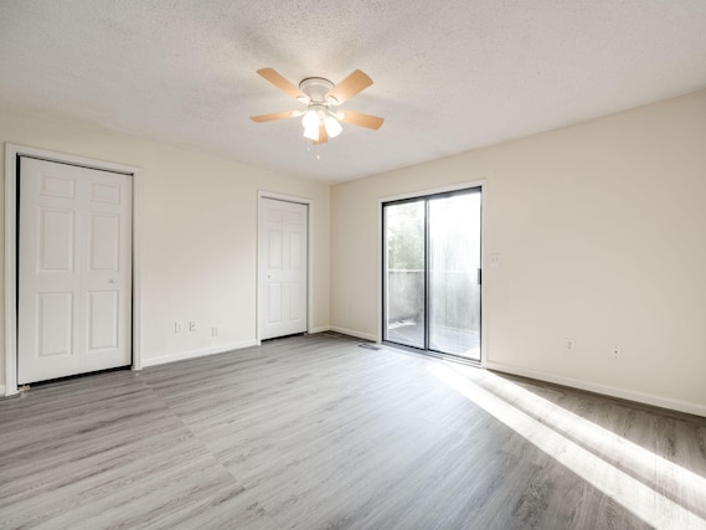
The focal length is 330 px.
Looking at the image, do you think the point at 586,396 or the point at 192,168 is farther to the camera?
the point at 192,168

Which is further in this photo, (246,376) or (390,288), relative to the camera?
(390,288)

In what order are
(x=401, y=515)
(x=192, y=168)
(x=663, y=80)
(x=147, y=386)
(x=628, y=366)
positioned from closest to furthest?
(x=401, y=515)
(x=663, y=80)
(x=628, y=366)
(x=147, y=386)
(x=192, y=168)

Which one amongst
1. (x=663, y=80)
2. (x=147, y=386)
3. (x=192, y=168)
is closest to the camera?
(x=663, y=80)

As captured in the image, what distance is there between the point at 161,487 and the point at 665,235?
12.8 ft

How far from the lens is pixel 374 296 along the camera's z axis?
195 inches

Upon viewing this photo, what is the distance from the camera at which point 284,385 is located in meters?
3.22

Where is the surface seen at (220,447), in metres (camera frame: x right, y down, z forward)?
(-0.86, 1.19, 2.19)

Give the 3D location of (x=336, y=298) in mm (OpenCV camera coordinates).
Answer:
(-262, 569, 5599)

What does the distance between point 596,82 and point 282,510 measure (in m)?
3.40

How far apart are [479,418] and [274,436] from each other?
1525 millimetres

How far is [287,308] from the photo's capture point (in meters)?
5.21

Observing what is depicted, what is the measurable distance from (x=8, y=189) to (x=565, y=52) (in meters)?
4.59

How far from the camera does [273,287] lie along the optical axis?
5.04 metres

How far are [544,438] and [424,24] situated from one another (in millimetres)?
2726

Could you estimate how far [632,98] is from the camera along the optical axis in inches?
100

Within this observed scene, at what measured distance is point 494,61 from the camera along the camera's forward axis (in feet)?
7.06

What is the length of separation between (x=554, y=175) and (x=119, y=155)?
4524 millimetres

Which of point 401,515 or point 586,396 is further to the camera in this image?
point 586,396

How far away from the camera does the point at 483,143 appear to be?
3.59 metres

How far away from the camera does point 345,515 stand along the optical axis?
1.58m

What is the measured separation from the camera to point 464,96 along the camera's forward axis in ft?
8.52

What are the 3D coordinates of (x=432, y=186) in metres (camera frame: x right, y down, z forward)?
(1.04, -1.01, 4.23)
